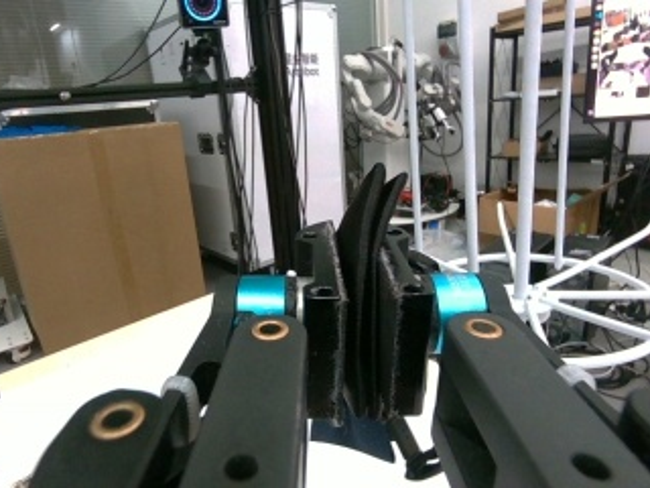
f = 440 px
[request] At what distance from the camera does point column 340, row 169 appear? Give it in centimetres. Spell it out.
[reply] two hundred eighty centimetres
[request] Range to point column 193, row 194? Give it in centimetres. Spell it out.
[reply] two hundred fifty-seven centimetres
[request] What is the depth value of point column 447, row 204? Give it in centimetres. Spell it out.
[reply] three hundred twenty-seven centimetres
